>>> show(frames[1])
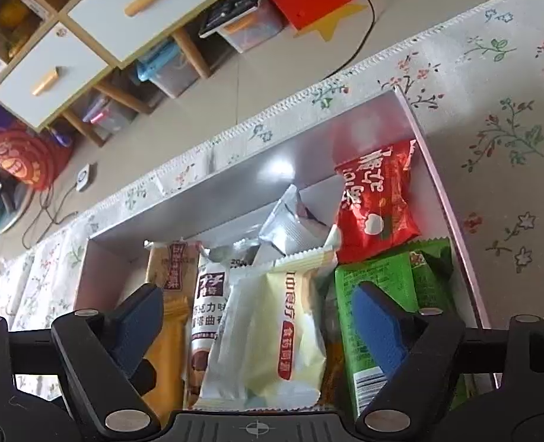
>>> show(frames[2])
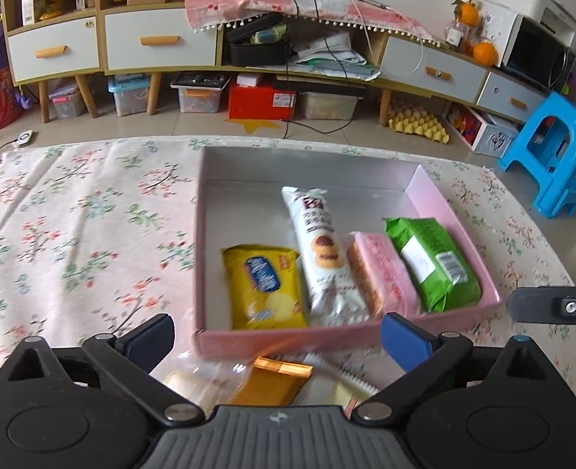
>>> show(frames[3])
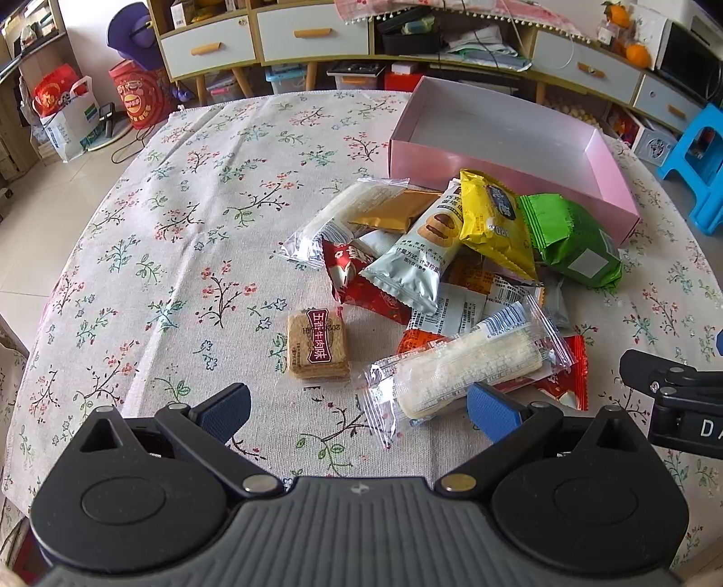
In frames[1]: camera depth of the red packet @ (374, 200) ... 211 millimeters
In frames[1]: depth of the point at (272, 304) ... 200 millimeters
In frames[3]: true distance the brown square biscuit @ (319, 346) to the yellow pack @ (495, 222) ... 113 millimeters
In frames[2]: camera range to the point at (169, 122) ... 857 millimeters
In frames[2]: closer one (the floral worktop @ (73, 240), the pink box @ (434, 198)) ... the floral worktop
